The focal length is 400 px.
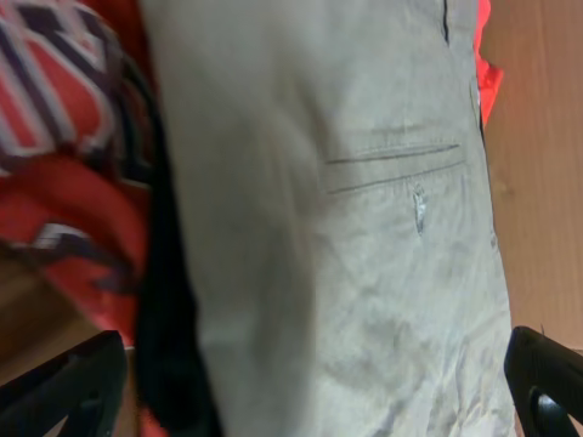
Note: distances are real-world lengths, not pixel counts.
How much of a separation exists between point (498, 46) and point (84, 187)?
1.122ft

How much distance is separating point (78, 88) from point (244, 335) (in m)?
0.07

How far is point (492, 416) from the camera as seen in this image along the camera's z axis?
0.865 ft

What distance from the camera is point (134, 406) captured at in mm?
120

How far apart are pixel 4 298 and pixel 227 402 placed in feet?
0.20

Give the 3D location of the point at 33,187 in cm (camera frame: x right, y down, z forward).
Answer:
(-5.9, -0.7, 9.3)

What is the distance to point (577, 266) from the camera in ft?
1.04

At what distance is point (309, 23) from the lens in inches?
5.07

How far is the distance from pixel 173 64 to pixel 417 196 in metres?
0.13

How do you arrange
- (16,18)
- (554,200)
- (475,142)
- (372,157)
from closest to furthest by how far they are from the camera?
(16,18), (372,157), (475,142), (554,200)

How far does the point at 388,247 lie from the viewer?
16.8 centimetres

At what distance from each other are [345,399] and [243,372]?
0.157 feet

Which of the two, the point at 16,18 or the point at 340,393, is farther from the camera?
the point at 340,393

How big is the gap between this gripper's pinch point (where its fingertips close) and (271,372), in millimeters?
12

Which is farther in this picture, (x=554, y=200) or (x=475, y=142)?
(x=554, y=200)

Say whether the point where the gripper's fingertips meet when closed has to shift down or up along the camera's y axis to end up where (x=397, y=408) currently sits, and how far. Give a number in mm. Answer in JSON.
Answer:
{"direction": "down", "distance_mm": 43}

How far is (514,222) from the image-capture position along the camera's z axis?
348 mm

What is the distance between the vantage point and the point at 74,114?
0.10m

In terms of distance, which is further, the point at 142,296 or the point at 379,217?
the point at 379,217

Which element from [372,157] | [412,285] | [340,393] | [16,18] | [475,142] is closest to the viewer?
[16,18]

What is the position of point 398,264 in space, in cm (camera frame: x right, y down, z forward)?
(4.8, 2.0, 17.5)

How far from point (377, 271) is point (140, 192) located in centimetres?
9.7

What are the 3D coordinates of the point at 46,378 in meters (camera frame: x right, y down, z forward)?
(-0.045, 0.029, 0.074)

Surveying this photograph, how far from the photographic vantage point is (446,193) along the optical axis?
20.7 cm

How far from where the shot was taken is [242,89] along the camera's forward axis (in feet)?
0.35

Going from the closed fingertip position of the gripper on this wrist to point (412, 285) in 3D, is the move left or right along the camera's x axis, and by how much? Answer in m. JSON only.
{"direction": "right", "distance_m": 0.052}

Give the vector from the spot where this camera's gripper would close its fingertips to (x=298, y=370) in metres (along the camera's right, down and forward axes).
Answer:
(-0.003, 0.007, 0.011)
